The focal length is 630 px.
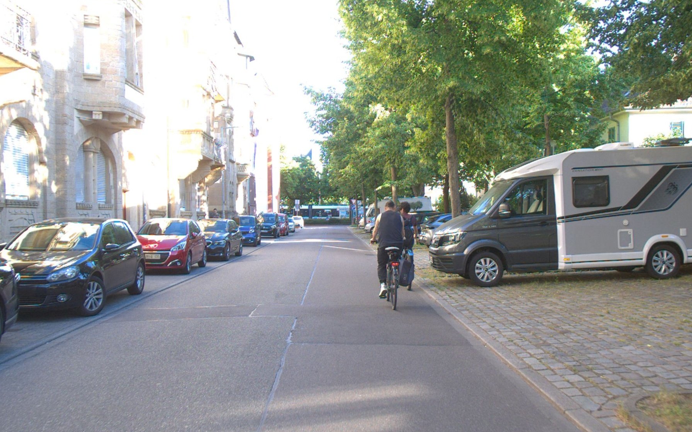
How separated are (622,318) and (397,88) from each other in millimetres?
10303

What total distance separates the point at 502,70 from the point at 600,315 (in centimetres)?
922

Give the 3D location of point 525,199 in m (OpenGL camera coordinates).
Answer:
(3.68, 0.33, -12.85)

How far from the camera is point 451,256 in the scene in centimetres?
1297

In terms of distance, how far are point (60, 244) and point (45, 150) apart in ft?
20.6

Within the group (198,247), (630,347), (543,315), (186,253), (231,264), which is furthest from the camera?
(231,264)

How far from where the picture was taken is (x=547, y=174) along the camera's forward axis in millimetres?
12872

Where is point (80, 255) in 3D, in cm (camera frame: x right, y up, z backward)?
(-428, -61, -1009)

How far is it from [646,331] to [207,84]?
86.4 ft

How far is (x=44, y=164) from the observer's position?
16591 mm

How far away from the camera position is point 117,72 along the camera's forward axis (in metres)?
18.5

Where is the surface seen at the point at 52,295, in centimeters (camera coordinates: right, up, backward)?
(-431, -112, -917)

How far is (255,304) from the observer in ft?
35.8

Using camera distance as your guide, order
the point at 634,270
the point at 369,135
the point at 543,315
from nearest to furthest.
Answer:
the point at 543,315, the point at 634,270, the point at 369,135

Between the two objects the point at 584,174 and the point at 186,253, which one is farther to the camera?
the point at 186,253

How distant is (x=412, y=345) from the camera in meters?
7.47

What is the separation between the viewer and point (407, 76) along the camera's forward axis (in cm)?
1577

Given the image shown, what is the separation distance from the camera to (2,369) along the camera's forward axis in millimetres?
6798

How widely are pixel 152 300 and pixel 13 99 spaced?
4934mm

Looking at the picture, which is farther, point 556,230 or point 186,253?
point 186,253

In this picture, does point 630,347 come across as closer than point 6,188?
Yes

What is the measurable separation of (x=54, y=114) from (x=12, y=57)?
535 centimetres

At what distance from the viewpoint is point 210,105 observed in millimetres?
31870
